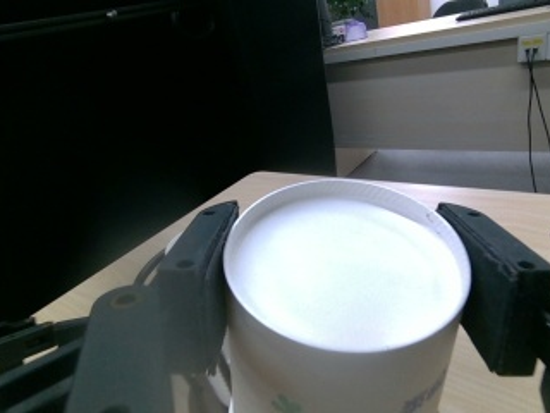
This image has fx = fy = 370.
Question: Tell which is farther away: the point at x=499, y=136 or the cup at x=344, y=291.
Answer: point at x=499, y=136

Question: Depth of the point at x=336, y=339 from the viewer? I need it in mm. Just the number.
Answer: 67

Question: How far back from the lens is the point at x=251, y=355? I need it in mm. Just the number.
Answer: 74

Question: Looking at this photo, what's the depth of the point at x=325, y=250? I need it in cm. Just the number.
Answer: 8.6

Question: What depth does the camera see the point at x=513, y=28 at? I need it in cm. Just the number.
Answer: 117.7

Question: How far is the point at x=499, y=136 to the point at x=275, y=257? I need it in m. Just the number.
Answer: 1.596

